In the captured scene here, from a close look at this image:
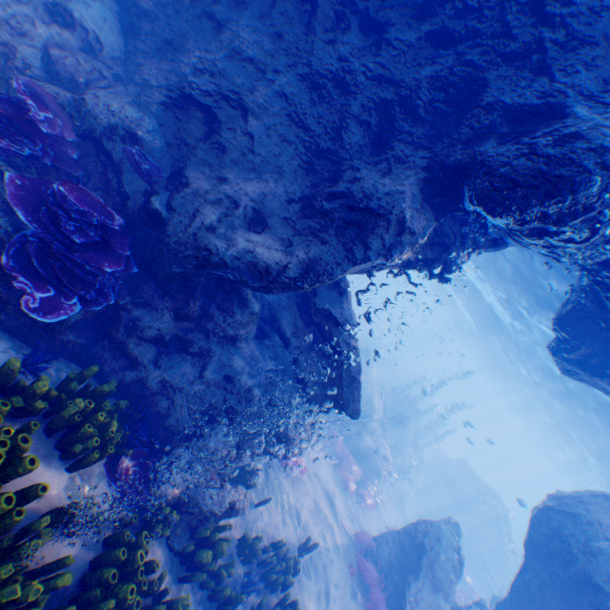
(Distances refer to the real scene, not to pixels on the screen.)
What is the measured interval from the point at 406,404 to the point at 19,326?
28701 mm

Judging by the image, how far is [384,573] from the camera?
11.2 m

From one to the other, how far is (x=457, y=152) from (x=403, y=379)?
37.4 m

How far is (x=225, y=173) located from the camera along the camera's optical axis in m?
6.08

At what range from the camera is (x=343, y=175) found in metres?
5.85

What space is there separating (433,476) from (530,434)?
2769cm

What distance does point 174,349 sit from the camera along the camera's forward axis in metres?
6.35

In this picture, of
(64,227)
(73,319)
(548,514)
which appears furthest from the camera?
(548,514)

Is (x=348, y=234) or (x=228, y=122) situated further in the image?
(x=228, y=122)

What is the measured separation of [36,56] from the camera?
5.79 metres

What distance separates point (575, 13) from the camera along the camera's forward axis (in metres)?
4.54

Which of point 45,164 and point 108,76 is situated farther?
point 108,76

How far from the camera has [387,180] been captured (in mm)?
5488

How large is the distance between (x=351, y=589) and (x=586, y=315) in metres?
10.8

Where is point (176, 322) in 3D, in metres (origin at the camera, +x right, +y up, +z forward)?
(-2.59, -0.36, 6.17)

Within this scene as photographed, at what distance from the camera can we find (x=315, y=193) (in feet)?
19.9

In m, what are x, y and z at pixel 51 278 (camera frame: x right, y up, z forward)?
(-3.72, 0.39, 4.48)

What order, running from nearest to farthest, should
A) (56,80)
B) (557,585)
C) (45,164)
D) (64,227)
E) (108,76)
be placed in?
(64,227)
(45,164)
(56,80)
(108,76)
(557,585)

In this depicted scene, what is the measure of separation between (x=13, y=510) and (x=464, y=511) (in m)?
33.5

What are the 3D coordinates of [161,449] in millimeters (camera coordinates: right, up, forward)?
(-2792, -2811, 5938)

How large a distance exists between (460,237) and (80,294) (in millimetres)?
7480

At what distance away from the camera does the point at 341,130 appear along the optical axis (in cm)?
598

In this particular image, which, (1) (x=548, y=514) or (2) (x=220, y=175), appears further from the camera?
(1) (x=548, y=514)
